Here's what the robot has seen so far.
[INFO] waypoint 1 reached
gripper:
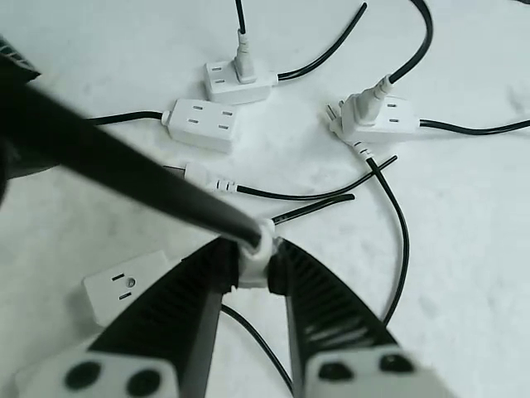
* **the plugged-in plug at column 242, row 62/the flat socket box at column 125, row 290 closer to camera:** The flat socket box.
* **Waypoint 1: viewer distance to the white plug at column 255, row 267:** 12.3 cm.
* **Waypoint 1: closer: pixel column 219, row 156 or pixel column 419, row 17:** Pixel column 219, row 156.
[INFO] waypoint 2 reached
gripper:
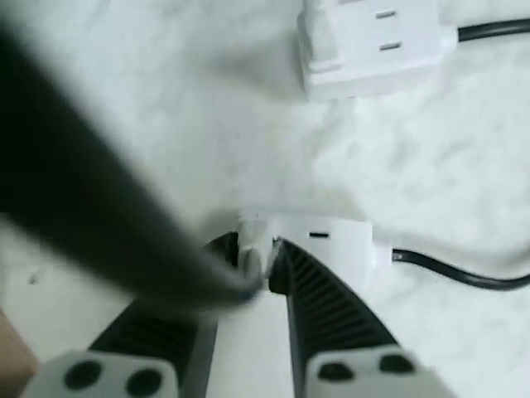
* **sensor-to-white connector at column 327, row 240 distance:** 13.7 cm.
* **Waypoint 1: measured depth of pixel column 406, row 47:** 33.4 cm.
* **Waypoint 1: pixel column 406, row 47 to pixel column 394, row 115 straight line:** 10.3 cm.
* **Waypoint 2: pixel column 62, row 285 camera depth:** 15.3 cm.
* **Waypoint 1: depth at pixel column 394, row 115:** 27.1 cm.
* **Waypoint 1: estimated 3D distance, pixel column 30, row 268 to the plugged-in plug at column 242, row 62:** 19.4 cm.
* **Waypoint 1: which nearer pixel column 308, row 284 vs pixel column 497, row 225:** Pixel column 308, row 284.
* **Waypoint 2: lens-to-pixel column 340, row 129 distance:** 14.3 cm.
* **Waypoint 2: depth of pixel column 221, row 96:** 15.0 cm.
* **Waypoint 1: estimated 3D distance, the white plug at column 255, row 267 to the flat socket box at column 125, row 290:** 12.4 cm.
